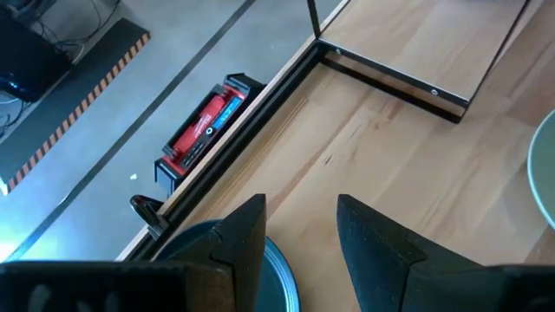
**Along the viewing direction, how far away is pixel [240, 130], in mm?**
about 396 millimeters

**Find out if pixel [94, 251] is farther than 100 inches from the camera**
no

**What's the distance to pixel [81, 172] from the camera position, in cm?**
about 183.8 centimeters

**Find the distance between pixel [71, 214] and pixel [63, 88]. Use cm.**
about 119.1 centimeters

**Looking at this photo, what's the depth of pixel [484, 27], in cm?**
about 30.9 centimeters

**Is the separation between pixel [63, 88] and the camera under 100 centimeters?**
no

